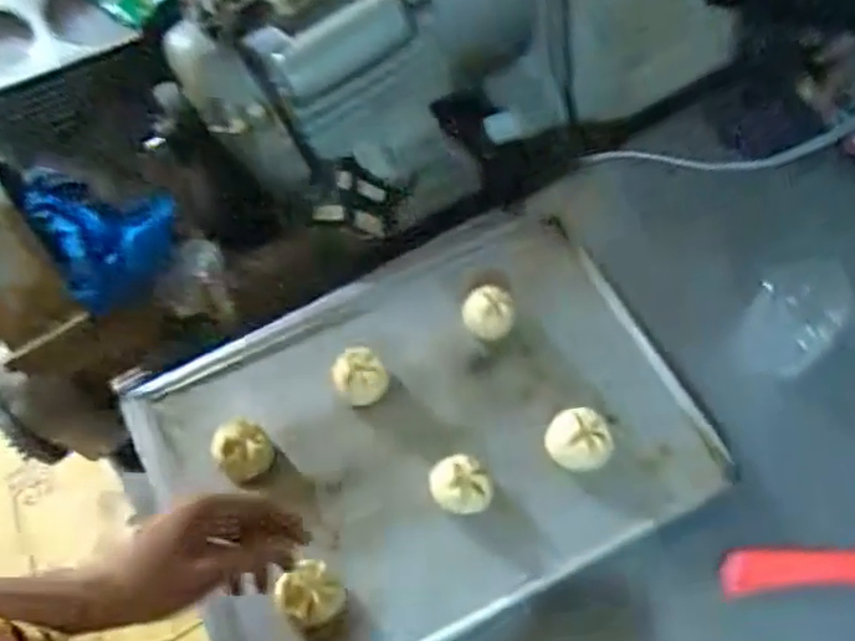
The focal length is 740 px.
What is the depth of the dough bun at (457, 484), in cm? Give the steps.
Opposite edges: (428, 484), (493, 485)
Real size: about 5.8 cm
Size in the image = sqrt((493 - 428)^2 + (485 - 484)^2) = 65 px
Depth = focal length * real size / size in the image = 740 * 5.8 / 65 = 66.0 cm
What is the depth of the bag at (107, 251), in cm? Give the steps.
Opposite edges: (22, 213), (177, 213)
Real size: about 16.0 cm
Size in the image = 177 - 22 = 155 px
Depth = focal length * real size / size in the image = 740 * 16.0 / 155 = 76.4 cm
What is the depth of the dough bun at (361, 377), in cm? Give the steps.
Opposite edges: (360, 346), (360, 408)
Real size: about 5.8 cm
Size in the image = 408 - 346 = 62 px
Depth = focal length * real size / size in the image = 740 * 5.8 / 62 = 69.2 cm
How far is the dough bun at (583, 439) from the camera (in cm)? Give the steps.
Opposite edges: (543, 440), (614, 440)
Real size: about 6.4 cm
Size in the image = 614 - 543 = 71 px
Depth = focal length * real size / size in the image = 740 * 6.4 / 71 = 66.7 cm
